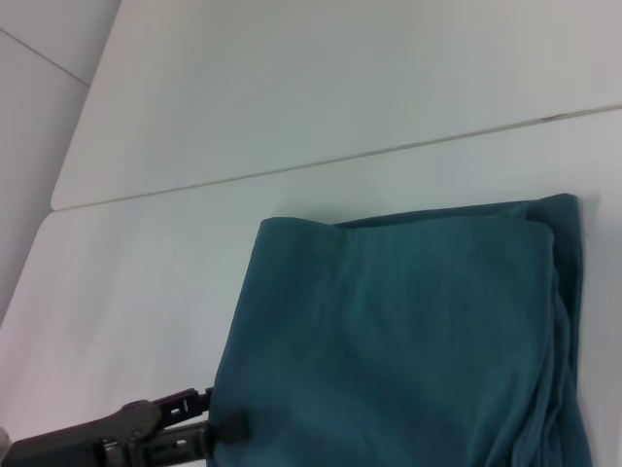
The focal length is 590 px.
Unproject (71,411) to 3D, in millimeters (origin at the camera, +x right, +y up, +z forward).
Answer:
(-248, -176, 601)

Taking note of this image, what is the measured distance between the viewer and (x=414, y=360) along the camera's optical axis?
0.36 meters

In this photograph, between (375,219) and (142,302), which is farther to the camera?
(142,302)

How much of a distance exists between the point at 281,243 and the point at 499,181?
164 mm

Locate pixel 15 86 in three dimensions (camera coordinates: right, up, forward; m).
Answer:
(-0.423, 0.211, 0.834)

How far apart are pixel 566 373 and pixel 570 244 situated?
2.99 inches

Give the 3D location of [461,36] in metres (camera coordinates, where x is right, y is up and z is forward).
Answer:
(0.113, 0.156, 0.463)

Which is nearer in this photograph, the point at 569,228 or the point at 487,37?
the point at 569,228

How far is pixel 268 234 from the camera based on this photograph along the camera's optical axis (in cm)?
45.9

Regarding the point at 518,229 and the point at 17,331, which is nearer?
the point at 518,229

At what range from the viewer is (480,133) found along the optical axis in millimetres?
419

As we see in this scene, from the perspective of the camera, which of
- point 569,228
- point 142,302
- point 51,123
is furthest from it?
point 51,123

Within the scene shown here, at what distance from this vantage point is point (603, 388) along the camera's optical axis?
1.003 ft

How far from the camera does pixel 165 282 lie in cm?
58.6

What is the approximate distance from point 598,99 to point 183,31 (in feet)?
1.86

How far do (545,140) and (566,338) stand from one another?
136 millimetres

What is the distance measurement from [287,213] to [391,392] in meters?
0.20

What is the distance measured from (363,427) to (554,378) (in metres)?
0.12

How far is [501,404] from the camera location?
1.010 ft

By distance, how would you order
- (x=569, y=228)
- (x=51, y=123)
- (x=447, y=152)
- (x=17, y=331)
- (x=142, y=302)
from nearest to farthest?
(x=569, y=228) < (x=447, y=152) < (x=142, y=302) < (x=17, y=331) < (x=51, y=123)

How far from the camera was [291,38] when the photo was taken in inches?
24.10

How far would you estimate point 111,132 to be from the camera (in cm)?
79.7

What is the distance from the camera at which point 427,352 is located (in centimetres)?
35.5
